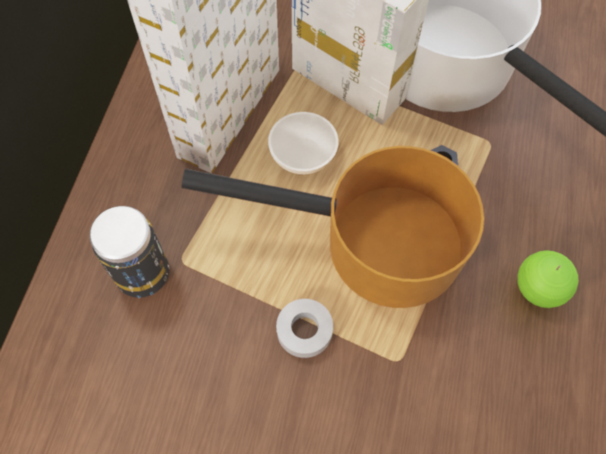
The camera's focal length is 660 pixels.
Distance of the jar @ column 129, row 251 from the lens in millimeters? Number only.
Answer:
690
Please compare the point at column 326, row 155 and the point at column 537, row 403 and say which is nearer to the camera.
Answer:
point at column 537, row 403
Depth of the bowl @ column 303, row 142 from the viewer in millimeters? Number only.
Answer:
885
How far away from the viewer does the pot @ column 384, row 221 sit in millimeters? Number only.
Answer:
836
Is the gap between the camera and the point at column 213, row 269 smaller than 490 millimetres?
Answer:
Nope
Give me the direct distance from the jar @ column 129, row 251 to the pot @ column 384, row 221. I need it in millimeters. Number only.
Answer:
319
